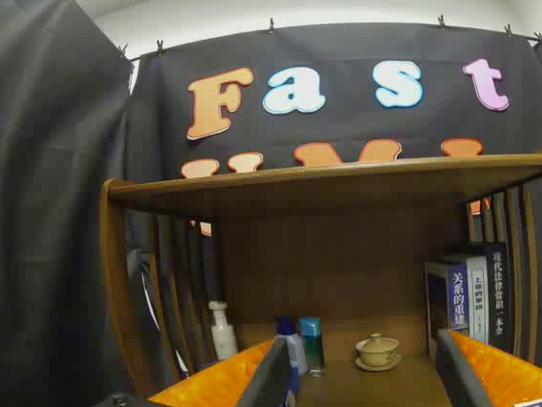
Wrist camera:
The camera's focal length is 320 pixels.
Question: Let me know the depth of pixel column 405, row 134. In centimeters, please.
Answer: Somewhere near 102.2 centimeters.

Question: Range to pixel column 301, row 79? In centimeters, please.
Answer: 116.7 centimeters.

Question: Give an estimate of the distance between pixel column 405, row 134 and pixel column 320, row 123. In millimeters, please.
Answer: Somewhere around 307 millimeters.

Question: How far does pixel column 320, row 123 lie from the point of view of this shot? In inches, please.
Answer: I'd estimate 43.7 inches.

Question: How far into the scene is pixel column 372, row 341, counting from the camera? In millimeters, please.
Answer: Roughly 547 millimeters.

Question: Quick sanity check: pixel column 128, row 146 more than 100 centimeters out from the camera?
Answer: Yes.

